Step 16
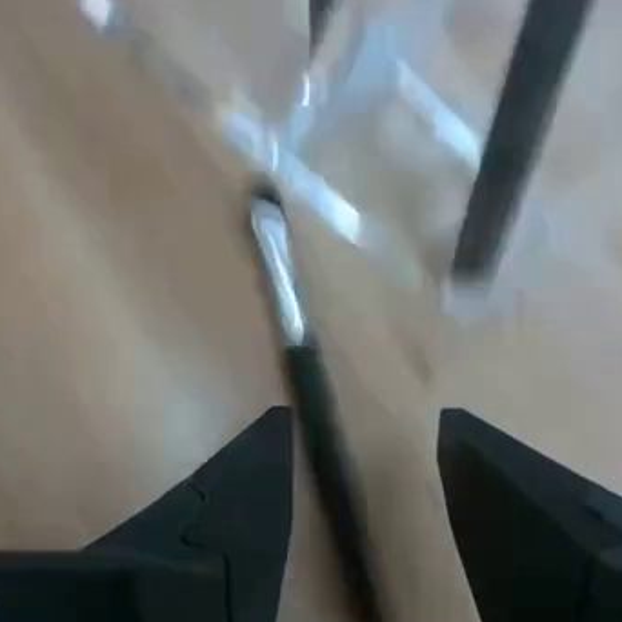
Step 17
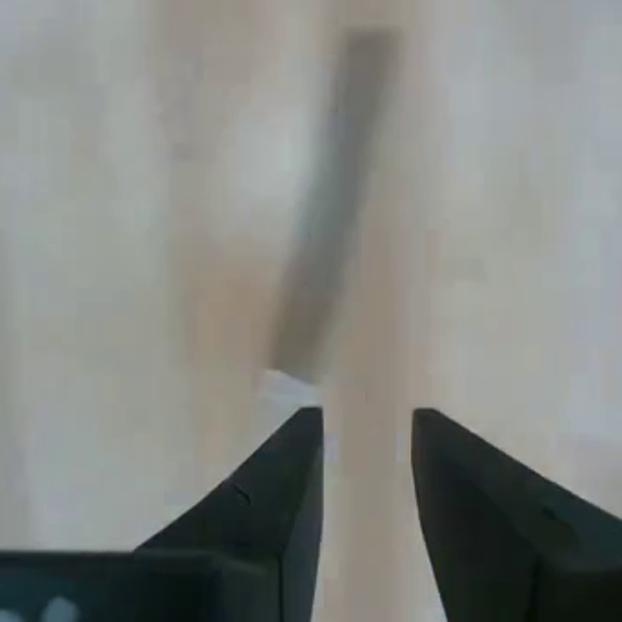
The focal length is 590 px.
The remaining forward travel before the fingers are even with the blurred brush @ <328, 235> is 0.082 meters.
